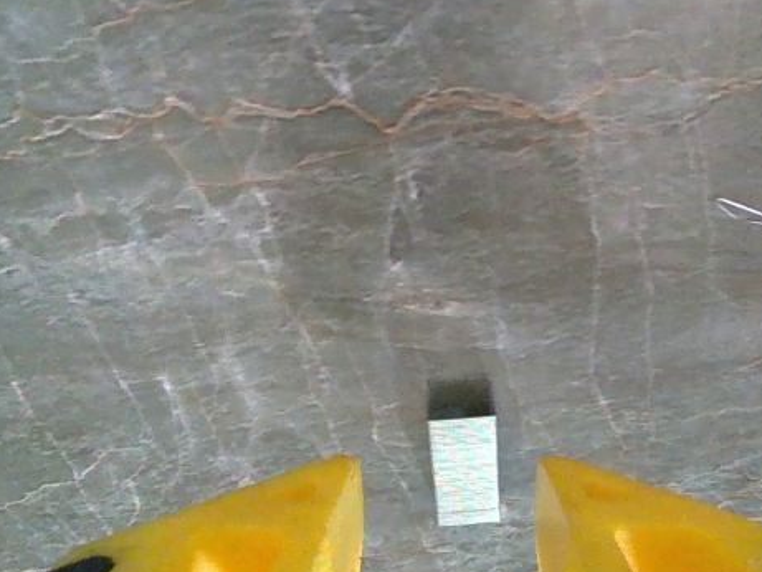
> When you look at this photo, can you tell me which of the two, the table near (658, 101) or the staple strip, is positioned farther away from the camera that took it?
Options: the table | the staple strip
the staple strip
